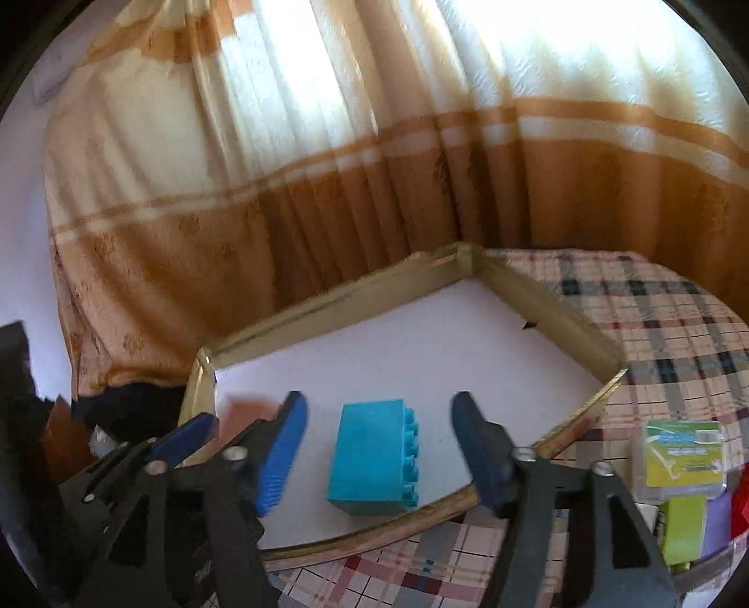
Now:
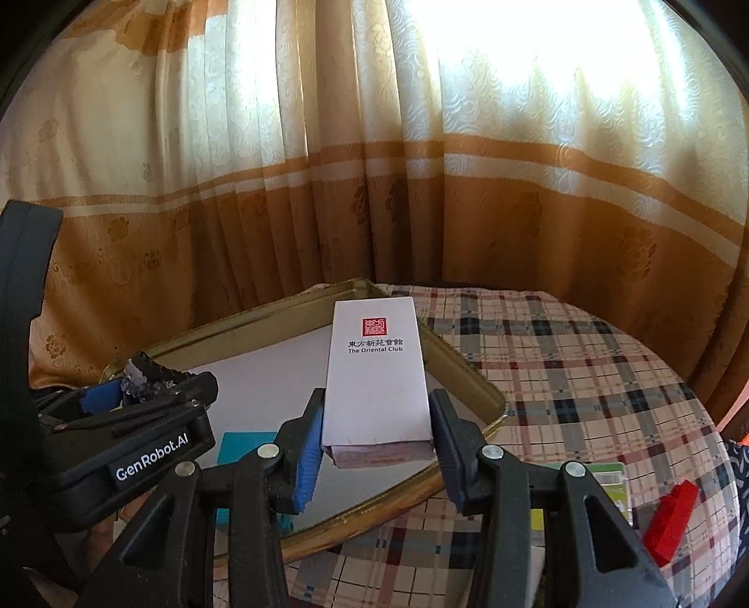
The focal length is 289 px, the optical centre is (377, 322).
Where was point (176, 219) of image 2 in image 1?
[247, 210]
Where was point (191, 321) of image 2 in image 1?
[273, 305]
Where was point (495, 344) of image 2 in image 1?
[597, 304]
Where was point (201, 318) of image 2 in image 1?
[282, 301]
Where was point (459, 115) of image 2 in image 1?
[526, 78]
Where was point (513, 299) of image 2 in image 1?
[607, 259]
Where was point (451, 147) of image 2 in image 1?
[524, 110]
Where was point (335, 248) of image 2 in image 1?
[421, 220]
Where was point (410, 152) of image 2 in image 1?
[483, 119]
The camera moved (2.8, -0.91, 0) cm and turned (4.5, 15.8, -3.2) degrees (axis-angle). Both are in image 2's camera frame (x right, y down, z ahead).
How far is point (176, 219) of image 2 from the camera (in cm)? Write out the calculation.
Match in image 1: (247, 210)
Lens distortion: too large to triangulate
Depth ≈ 85.3 cm
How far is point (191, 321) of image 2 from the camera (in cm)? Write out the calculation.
Match in image 1: (273, 305)
Lens distortion: too large to triangulate
Depth ≈ 99.3 cm
